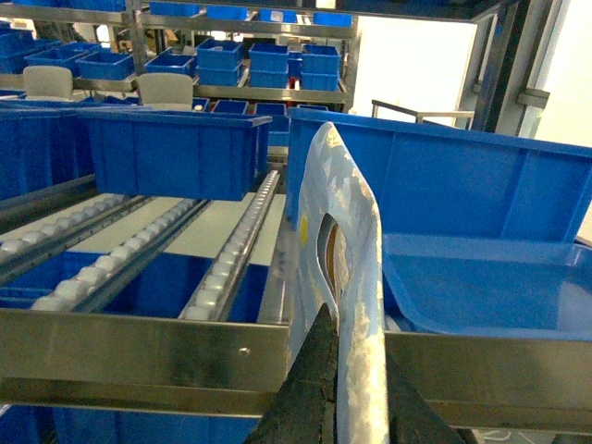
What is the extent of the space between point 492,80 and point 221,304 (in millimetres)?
906

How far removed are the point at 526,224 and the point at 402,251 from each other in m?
0.187

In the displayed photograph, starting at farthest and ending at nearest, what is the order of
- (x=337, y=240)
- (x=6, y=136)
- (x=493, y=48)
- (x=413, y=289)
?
(x=493, y=48), (x=6, y=136), (x=413, y=289), (x=337, y=240)

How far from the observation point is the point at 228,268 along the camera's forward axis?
0.476 m

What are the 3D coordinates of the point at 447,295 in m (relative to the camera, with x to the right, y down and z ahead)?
(0.157, 0.071, 0.413)

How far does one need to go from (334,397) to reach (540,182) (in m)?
0.547

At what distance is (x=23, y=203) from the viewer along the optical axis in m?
0.622

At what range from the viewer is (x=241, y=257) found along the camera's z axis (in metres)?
0.517

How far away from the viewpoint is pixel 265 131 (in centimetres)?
87.6

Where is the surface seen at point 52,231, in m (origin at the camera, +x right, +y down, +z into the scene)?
(-0.380, 0.000, 0.554)

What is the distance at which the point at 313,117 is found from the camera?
18.42 inches

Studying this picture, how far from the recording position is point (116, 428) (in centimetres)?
62.5

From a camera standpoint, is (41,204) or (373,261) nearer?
(373,261)

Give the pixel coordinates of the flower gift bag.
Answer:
[347,278]

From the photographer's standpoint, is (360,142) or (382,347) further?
(360,142)

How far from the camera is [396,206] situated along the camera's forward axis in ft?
1.665

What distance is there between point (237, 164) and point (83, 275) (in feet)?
1.298

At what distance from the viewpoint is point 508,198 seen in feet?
1.688
